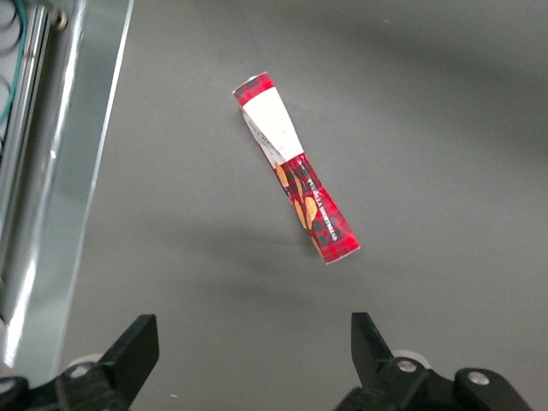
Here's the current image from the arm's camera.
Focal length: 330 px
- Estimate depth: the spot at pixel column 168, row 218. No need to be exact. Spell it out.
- Forty-six centimetres
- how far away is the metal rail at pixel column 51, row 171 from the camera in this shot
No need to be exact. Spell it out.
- One hundred twenty-four centimetres
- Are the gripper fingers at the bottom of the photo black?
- Yes, they are black.
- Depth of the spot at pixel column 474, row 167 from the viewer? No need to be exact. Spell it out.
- Forty-five centimetres
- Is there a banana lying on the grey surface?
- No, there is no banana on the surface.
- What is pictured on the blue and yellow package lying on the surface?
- The package is actually red and white, with golden-brown cookies or biscuits pictured.
